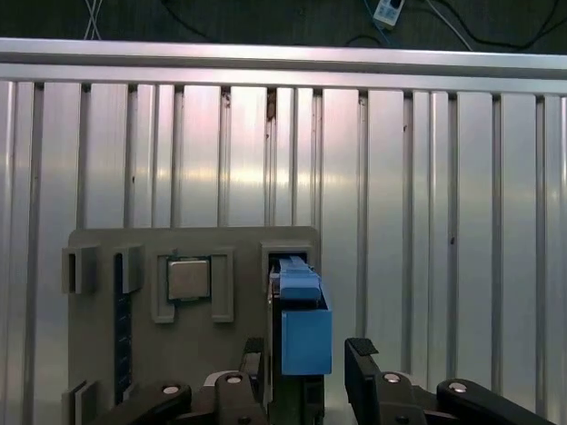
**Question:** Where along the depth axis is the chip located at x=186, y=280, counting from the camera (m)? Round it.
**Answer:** 0.29 m

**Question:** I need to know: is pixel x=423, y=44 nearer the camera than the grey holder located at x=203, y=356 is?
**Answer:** no

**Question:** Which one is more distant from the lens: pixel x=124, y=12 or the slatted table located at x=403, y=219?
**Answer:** pixel x=124, y=12

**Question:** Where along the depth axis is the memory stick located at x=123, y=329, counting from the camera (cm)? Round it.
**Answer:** 28 cm

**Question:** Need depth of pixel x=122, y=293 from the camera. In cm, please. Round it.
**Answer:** 28 cm

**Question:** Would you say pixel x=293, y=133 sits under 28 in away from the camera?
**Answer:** yes

